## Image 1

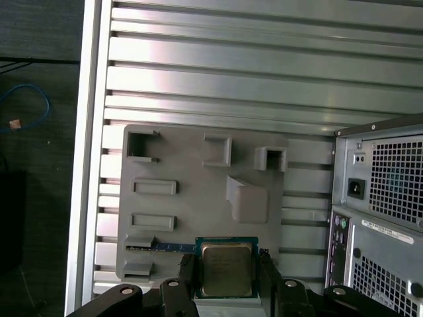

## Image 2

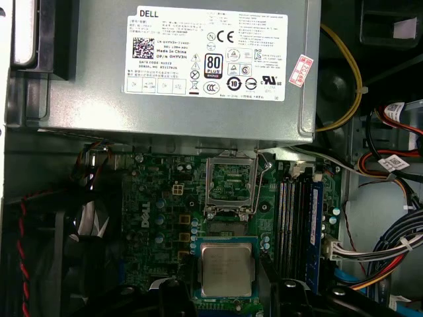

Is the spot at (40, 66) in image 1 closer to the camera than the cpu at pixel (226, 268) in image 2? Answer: No
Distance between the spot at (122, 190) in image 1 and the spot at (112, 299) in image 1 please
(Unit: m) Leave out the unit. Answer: 0.262
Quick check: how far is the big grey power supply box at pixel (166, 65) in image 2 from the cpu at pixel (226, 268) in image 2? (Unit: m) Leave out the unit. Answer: 0.117
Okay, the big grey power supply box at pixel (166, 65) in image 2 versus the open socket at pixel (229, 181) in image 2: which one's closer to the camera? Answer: big grey power supply box
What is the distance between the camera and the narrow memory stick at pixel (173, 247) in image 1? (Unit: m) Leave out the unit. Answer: 0.335
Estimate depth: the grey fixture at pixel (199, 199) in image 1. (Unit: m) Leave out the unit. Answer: 0.349
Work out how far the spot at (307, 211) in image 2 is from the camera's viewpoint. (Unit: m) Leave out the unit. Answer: 0.268
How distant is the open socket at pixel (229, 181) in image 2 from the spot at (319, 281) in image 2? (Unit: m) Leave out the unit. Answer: 0.132
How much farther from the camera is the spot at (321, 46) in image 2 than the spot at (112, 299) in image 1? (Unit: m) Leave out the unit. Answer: 0.142
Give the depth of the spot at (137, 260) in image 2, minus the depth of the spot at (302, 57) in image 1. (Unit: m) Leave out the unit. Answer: -0.089
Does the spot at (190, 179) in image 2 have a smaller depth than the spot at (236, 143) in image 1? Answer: Yes
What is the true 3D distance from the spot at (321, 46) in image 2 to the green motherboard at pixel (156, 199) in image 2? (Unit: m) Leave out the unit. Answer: 0.217
